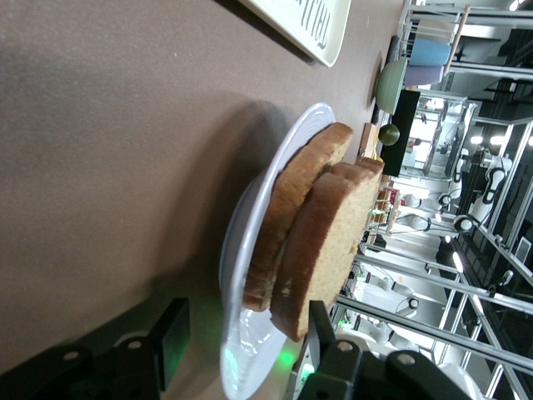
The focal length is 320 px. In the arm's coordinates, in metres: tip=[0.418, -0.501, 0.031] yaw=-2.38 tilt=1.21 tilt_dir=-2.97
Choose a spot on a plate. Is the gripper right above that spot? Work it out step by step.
Plate: at (252, 342)
Spot straight below the gripper: (239, 322)
Offset right in the image ≈ 0.035 m
Offset up in the image ≈ -0.082 m
Image right, in the arm's axes = (cos(yaw), sin(yaw)) = (cos(-2.38), sin(-2.38)) = (-0.724, -0.690)
Image up, in the arm's axes = (-sin(yaw), cos(yaw)) = (0.690, -0.724)
Move = offset right · image right + offset up · image up = 0.035 · (-0.724, -0.690) + (-0.082) · (0.690, -0.724) = (-0.082, 0.035) m
New position = tip + move = (0.418, -0.501) + (-0.082, 0.035) = (0.336, -0.466) m
Distance to move = √((-0.082)² + 0.035²) = 0.089 m
Lined up (within 0.02 m)? 0.089 ≥ 0.02, so no
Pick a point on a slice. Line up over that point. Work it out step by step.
Slice: at (330, 221)
Spot straight below the gripper: (239, 322)
Offset right in the image ≈ 0.048 m
Offset up in the image ≈ 0.041 m
Image right, in the arm's axes = (cos(yaw), sin(yaw)) = (cos(-2.38), sin(-2.38)) = (-0.724, -0.690)
Image up, in the arm's axes = (-sin(yaw), cos(yaw)) = (0.690, -0.724)
Move = offset right · image right + offset up · image up = 0.048 · (-0.724, -0.690) + 0.041 · (0.690, -0.724) = (-0.006, -0.063) m
New position = tip + move = (0.418, -0.501) + (-0.006, -0.063) = (0.412, -0.564) m
Distance to move = √((-0.006)² + (-0.063)²) = 0.063 m
Lined up to begin with (within 0.02 m)? 0.063 ≥ 0.02, so no
